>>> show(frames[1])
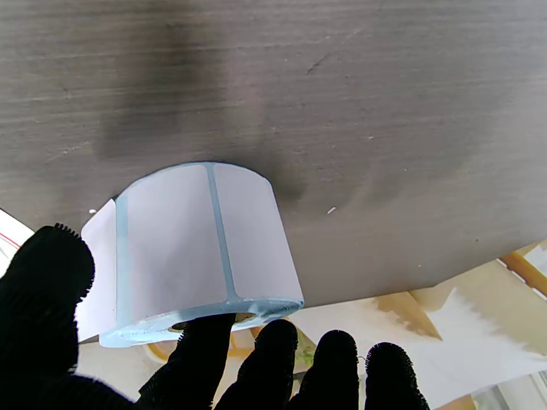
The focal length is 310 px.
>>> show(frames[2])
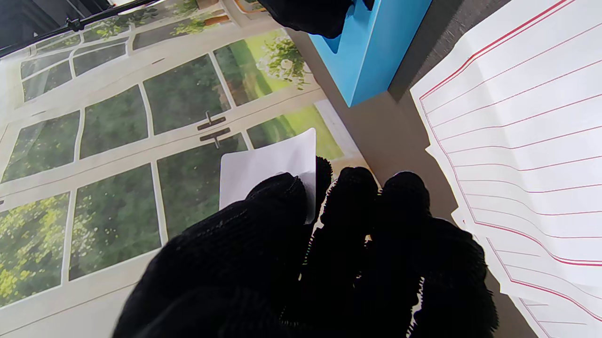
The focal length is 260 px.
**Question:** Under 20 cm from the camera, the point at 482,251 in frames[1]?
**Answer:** no

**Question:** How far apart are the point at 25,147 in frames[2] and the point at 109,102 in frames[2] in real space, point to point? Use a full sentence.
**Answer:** The direct distance between the point at 25,147 in frames[2] and the point at 109,102 in frames[2] works out to 19.9 cm.

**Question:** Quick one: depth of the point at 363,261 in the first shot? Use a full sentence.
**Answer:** The photo places the point at 363,261 in the first shot at a depth of 34.2 cm.

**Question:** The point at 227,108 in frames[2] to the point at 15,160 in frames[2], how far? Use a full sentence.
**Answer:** A string stretched from the point at 227,108 in frames[2] to the point at 15,160 in frames[2] would measure 46.6 cm.

